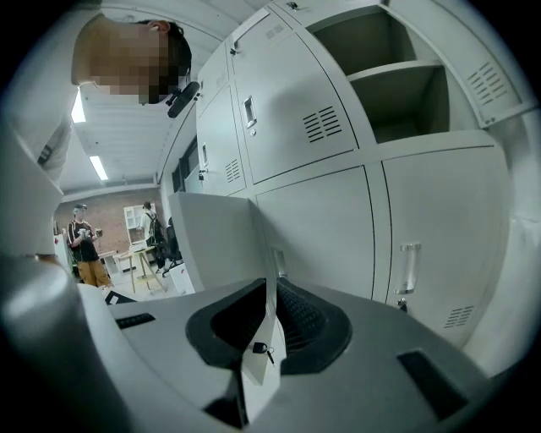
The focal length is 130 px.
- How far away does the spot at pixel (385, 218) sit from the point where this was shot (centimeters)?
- About 17.1 cm
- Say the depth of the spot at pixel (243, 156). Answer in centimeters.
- About 34.6 cm
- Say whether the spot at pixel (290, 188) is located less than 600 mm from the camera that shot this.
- Yes
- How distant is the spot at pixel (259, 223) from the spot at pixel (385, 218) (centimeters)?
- About 29.1 cm
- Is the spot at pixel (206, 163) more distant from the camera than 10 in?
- Yes
